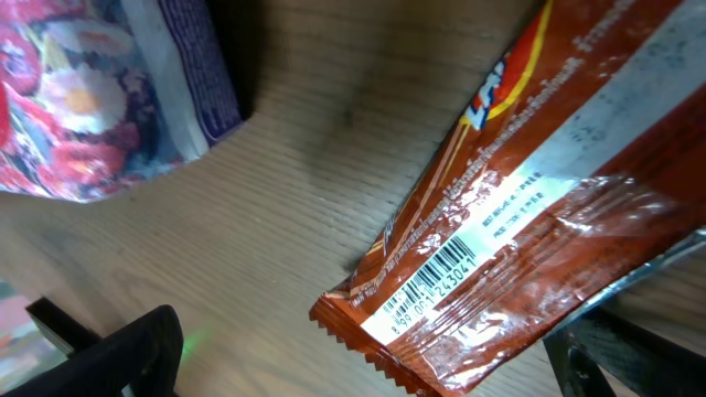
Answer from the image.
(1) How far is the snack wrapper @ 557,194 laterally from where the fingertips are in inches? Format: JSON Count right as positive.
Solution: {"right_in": 1.7}
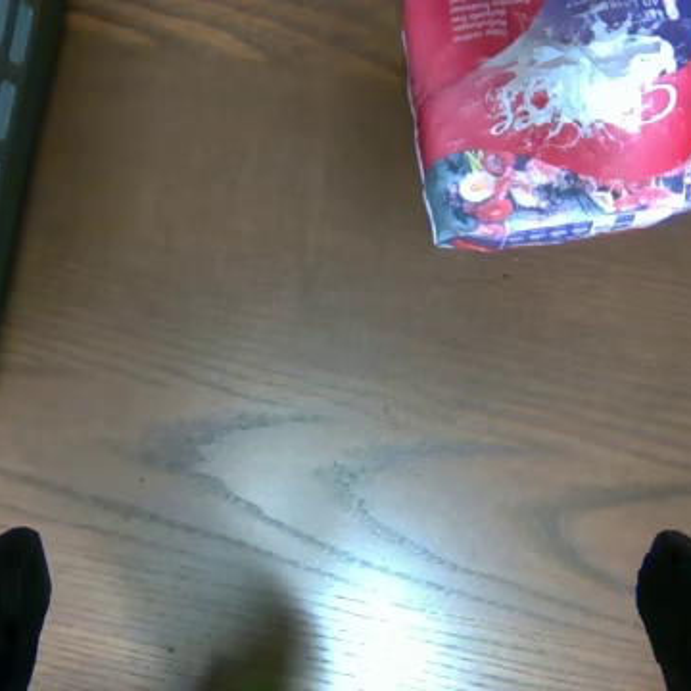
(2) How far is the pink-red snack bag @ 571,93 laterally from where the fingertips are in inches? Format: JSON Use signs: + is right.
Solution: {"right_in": 3.9}
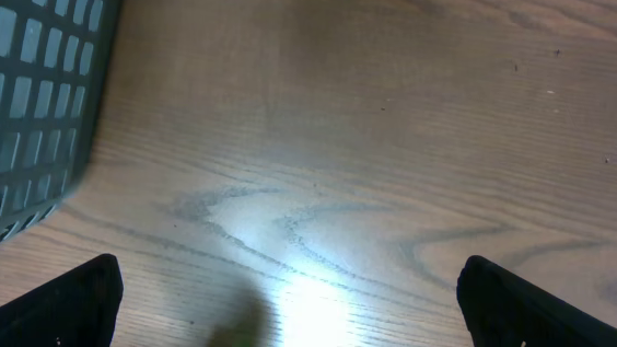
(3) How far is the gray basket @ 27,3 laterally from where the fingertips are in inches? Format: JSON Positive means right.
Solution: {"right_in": -6.1}
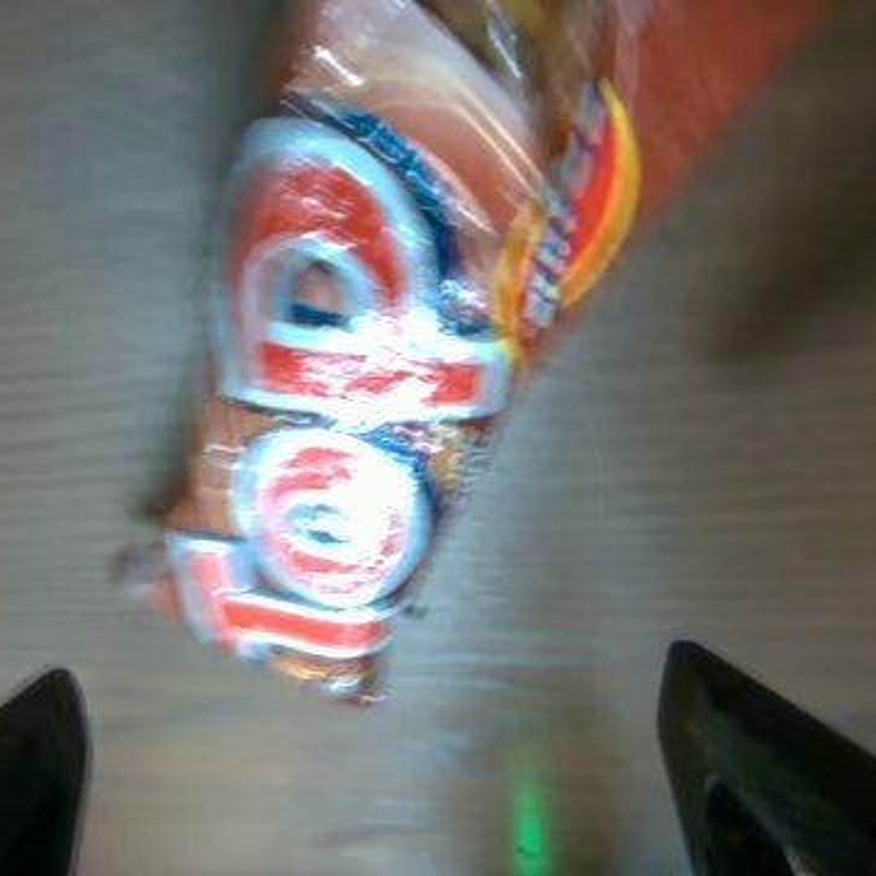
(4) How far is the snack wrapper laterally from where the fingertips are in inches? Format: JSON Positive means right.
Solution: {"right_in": 0.5}
